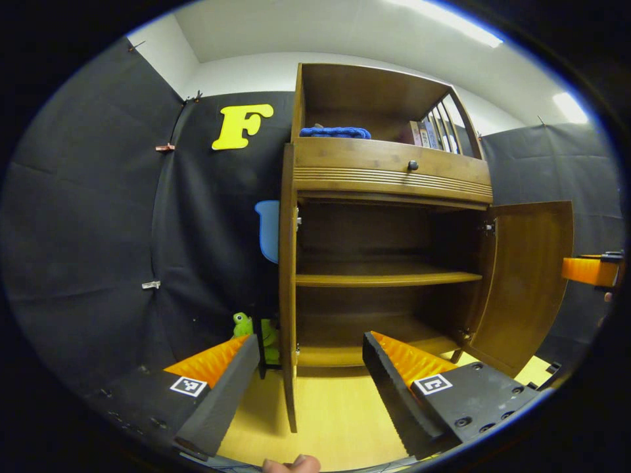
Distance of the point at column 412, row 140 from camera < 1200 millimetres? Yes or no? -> yes
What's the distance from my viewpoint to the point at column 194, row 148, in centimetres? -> Roughly 81.7 centimetres.
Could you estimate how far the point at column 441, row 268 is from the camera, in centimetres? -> Approximately 60.2 centimetres.
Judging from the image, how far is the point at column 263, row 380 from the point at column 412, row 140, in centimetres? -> Straight line: 111.9 centimetres.
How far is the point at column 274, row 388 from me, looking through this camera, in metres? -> The depth is 0.483 metres.
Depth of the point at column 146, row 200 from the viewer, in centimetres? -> The point at column 146, row 200 sits about 68.3 centimetres away.
